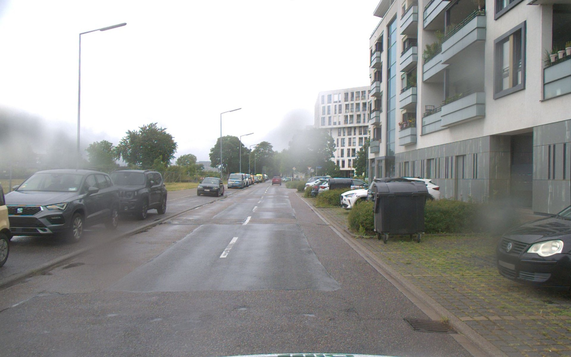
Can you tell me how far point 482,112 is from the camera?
23.4 m

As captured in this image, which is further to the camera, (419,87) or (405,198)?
(419,87)

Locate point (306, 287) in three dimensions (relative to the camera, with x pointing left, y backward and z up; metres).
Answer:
(-0.23, -6.90, -1.53)

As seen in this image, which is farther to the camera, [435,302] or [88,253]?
[88,253]

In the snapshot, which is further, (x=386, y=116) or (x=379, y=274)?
(x=386, y=116)

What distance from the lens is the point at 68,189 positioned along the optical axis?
13.2 metres

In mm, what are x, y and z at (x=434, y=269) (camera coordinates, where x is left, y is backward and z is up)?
(-2642, -8806, -1641)

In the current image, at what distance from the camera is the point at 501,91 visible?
72.8ft

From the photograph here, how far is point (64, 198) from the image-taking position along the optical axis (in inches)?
422

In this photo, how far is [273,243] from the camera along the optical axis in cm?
1181

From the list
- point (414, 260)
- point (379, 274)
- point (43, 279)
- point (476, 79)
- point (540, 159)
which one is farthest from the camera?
point (476, 79)

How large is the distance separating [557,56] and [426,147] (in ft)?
48.5

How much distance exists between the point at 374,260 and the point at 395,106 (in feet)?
107

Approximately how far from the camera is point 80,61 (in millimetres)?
24734

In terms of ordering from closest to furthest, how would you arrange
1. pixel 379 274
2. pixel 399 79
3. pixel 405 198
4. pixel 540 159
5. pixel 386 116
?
pixel 379 274 → pixel 405 198 → pixel 540 159 → pixel 399 79 → pixel 386 116

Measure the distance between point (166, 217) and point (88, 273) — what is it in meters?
11.0

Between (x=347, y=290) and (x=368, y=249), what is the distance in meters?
4.71

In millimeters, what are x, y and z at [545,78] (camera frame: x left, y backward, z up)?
(-9778, -18414, 3543)

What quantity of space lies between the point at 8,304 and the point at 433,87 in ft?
104

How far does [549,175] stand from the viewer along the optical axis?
58.9 feet

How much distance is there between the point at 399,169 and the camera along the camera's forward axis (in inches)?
1558

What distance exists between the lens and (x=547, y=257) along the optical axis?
20.1ft

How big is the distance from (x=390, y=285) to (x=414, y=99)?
28.9m
